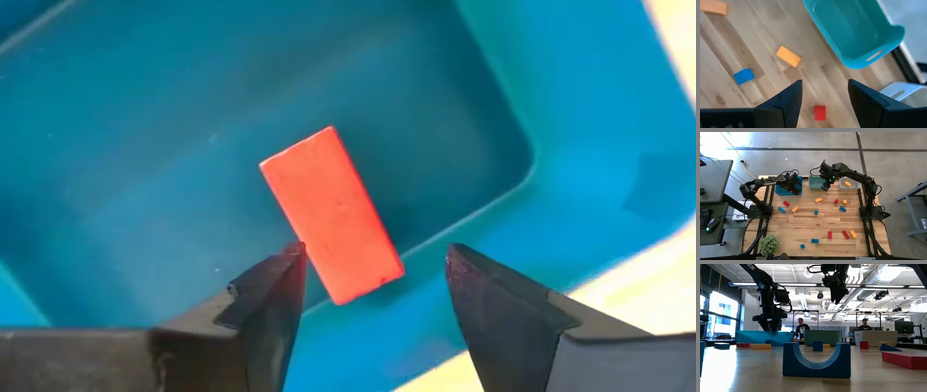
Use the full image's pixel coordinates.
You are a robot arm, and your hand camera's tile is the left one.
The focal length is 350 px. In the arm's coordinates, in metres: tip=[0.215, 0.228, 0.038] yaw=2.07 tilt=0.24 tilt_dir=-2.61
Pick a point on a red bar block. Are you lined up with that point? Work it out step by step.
Red bar block: at (331, 216)
Where the gripper would land: (379, 246)
Gap right in the image ≈ -0.017 m
Gap up in the image ≈ 0.012 m
Image right, in the arm's axes = (cos(yaw), sin(yaw)) = (cos(2.07), sin(2.07)) = (-0.479, 0.878)
Image up, in the arm's axes = (-sin(yaw), cos(yaw)) = (-0.878, -0.479)
Move = gap right × image right + gap up × image up = -0.017 × (-0.479, 0.878) + 0.012 × (-0.878, -0.479) = (-0.002, -0.021) m
New position = tip + move = (0.215, 0.228) + (-0.002, -0.021) = (0.213, 0.207) m
Distance to move = √((-0.002)² + (-0.021)²) = 0.021 m
Lined up (within 0.02 m)? 0.021 ≥ 0.02, so no
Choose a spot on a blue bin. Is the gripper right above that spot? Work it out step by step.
Blue bin: at (129, 163)
Where the gripper would land: (379, 246)
Gap right in the image ≈ -0.108 m
Gap up in the image ≈ 0.030 m
Image right, in the arm's axes = (cos(yaw), sin(yaw)) = (cos(2.07), sin(2.07)) = (-0.479, 0.878)
Image up, in the arm's axes = (-sin(yaw), cos(yaw)) = (-0.878, -0.479)
Move = gap right × image right + gap up × image up = -0.108 × (-0.479, 0.878) + 0.030 × (-0.878, -0.479) = (0.025, -0.109) m
New position = tip + move = (0.215, 0.228) + (0.025, -0.109) = (0.240, 0.119) m
Distance to move = √(0.025² + (-0.109)²) = 0.112 m
Lined up (within 0.02 m)? 0.112 ≥ 0.02, so no
